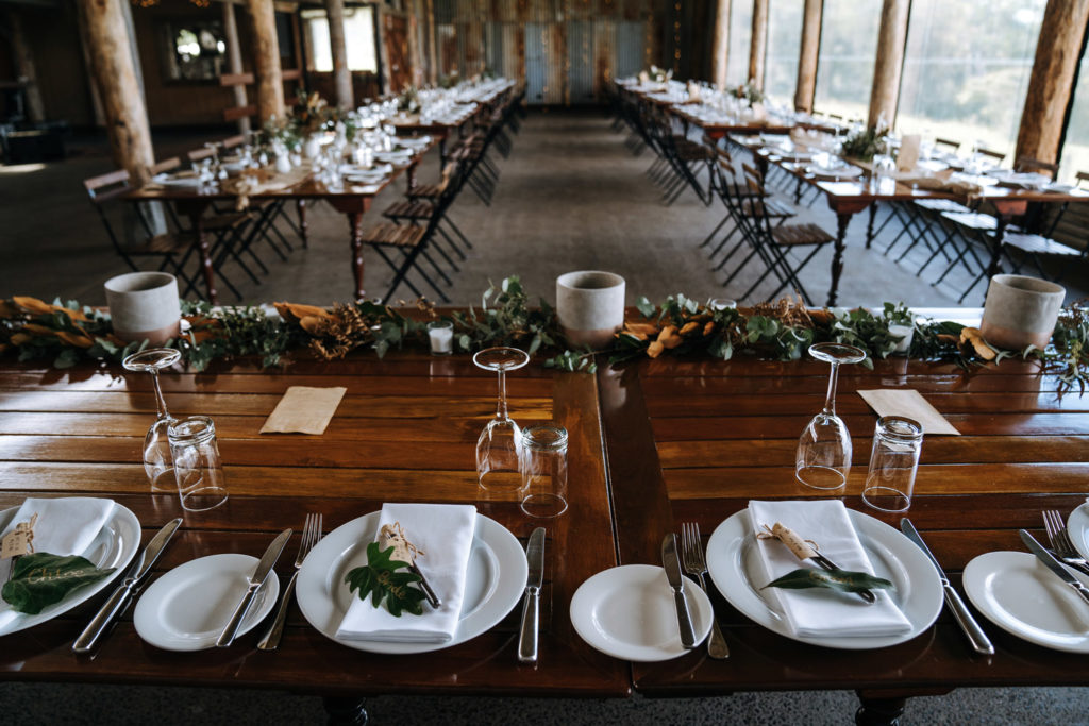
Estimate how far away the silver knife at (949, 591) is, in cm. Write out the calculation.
Edges: (900, 519), (990, 655)
Physical size across the line of sight ≈ 23.9 cm
Size in pixels = √((990 − 900)² + (655 − 519)²) = 163 px
Focal length ≈ 740 px
Depth = focal length × physical size ÷ size in pixels = 740 × 23.9 ÷ 163 = 108.5 cm
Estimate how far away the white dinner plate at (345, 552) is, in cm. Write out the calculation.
Edges: (296, 584), (527, 580)
Physical size across the line of sight ≈ 36.2 cm
Size in pixels = √((527 − 296)² + (584 − 580)²) = 231 px
Depth = focal length × physical size ÷ size in pixels = 740 × 36.2 ÷ 231 = 116.0 cm
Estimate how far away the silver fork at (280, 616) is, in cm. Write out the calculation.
Edges: (319, 513), (266, 652)
Physical size across the line of sight ≈ 23.5 cm
Size in pixels = √((319 − 266)² + (652 − 513)²) = 149 px
Depth = focal length × physical size ÷ size in pixels = 740 × 23.5 ÷ 149 = 116.7 cm
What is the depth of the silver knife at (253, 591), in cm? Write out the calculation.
Edges: (286, 529), (222, 647)
Physical size across the line of sight ≈ 21.0 cm
Size in pixels = √((286 − 222)² + (647 − 529)²) = 134 px
Depth = focal length × physical size ÷ size in pixels = 740 × 21.0 ÷ 134 = 116.0 cm
